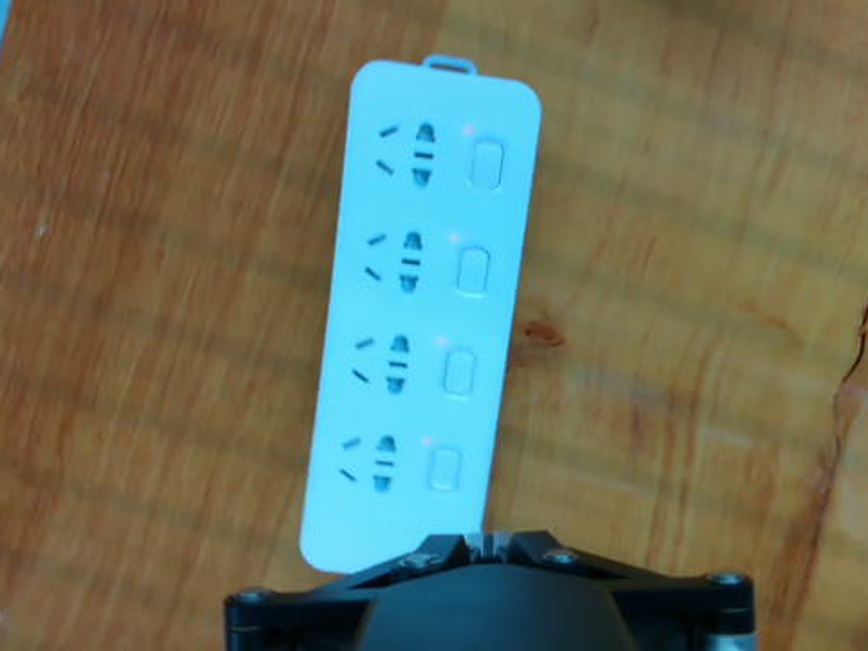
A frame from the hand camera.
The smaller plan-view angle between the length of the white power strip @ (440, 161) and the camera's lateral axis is 82°.
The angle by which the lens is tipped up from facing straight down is 8°.
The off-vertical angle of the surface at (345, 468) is 89°.
